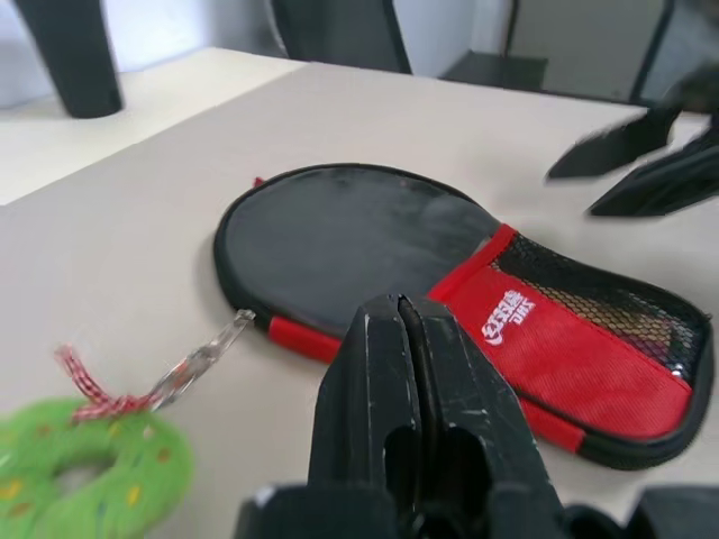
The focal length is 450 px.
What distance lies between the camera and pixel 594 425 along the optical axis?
0.584ft

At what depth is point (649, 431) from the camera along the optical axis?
0.18m

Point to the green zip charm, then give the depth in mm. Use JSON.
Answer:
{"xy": [83, 472], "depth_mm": 167}

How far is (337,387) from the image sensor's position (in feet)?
0.23

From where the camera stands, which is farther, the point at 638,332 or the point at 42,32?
the point at 42,32

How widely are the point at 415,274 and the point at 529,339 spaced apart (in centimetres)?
7.4

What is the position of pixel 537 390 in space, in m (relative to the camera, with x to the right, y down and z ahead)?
(0.076, 0.051, 0.189)

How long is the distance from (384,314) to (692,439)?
182 mm

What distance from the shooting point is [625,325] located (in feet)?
0.72

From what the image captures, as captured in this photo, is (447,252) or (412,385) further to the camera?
(447,252)

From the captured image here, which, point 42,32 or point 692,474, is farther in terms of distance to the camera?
point 42,32

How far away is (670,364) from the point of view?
0.20 meters

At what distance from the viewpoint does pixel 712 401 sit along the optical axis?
0.675 ft

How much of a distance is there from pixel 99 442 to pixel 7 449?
0.03 m

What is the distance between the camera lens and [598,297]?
23.4cm

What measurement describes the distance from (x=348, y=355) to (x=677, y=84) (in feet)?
0.85

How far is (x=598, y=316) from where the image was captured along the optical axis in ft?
0.73

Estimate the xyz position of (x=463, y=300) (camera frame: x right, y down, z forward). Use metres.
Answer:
(0.053, 0.015, 0.228)
